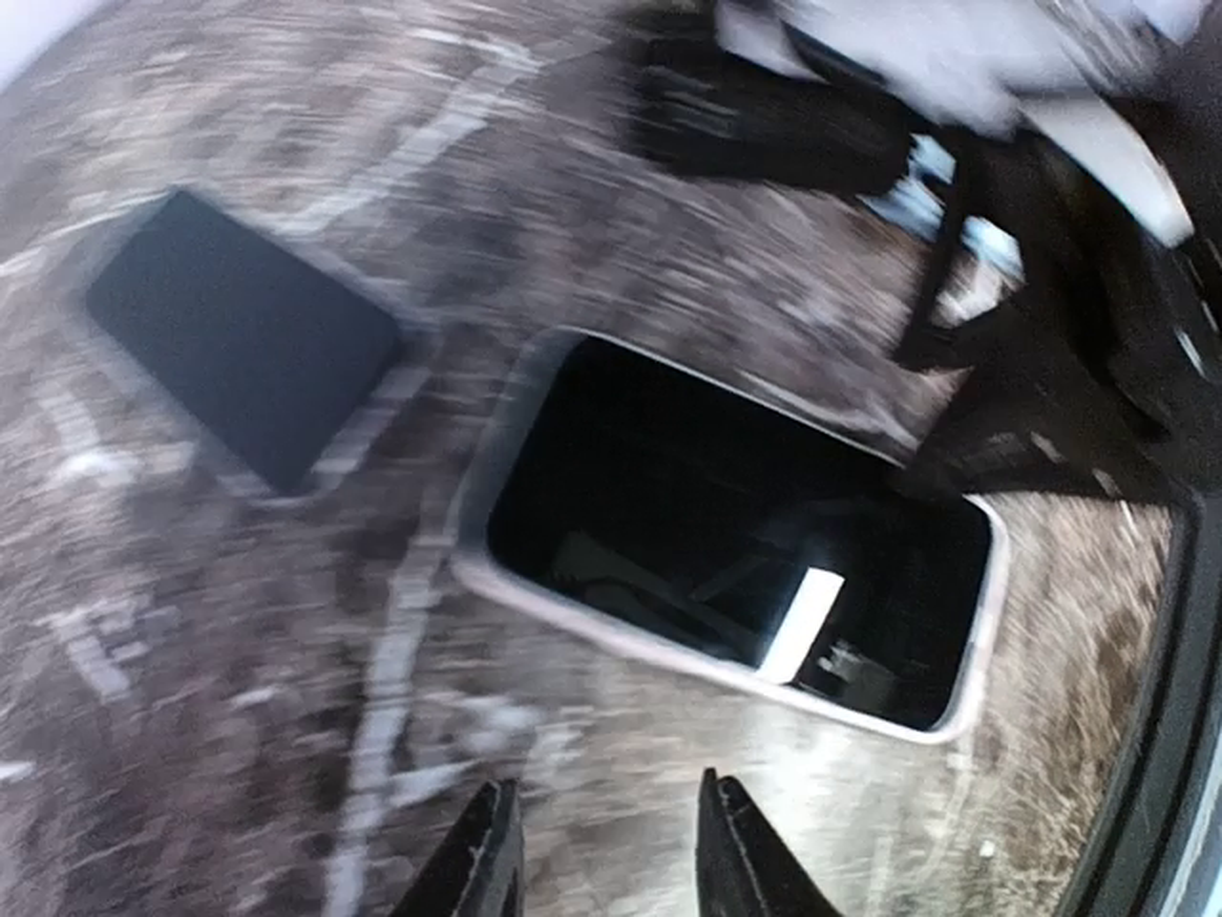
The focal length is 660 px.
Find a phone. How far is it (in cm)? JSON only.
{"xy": [652, 511], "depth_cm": 18.1}
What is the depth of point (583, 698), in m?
0.167
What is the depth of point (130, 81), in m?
0.256
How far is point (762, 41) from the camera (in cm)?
8.0
